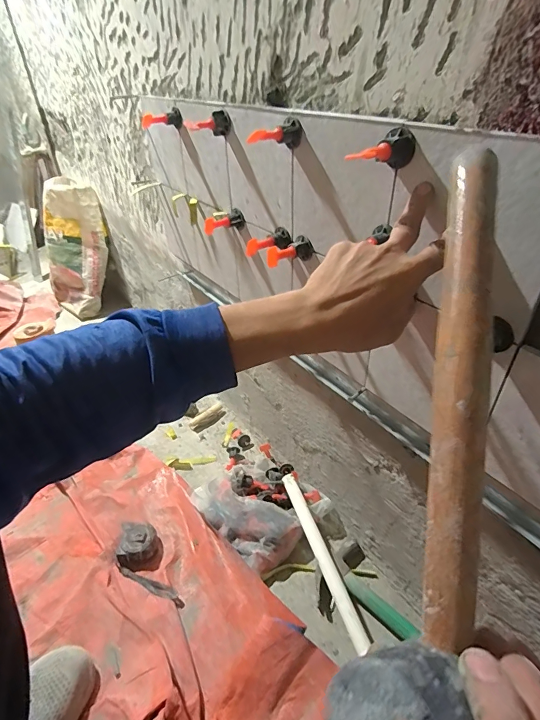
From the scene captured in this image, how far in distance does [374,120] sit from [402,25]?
6.9 centimetres

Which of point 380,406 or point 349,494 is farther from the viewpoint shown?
point 349,494

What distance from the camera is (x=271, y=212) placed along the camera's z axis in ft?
1.734

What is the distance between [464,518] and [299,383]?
1.669 ft

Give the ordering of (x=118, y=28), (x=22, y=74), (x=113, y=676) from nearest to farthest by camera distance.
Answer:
(x=113, y=676)
(x=118, y=28)
(x=22, y=74)

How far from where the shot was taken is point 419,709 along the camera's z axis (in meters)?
0.140

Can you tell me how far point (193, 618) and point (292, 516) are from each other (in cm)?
23.4

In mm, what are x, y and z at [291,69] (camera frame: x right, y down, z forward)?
(24, -325, 445)

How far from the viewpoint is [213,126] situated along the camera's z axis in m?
0.530

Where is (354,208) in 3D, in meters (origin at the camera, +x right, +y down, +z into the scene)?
(0.088, -0.158, 0.415)

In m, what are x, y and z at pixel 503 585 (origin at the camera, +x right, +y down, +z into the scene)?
(0.276, 0.266, 0.470)

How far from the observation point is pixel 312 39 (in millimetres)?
408

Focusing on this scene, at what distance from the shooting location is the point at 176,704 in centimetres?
51.4

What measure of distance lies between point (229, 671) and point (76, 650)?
0.755 ft

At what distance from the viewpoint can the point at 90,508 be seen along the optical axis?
2.608ft

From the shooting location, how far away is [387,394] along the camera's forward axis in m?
0.480

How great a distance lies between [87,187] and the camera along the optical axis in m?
1.265

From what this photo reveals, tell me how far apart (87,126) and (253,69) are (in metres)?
0.850

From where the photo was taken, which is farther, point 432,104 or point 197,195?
point 197,195

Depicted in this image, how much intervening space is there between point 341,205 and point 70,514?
0.781m

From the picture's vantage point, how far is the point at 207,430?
99.3 cm

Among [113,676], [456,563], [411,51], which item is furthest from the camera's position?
[113,676]

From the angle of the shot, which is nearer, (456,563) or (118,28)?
(456,563)
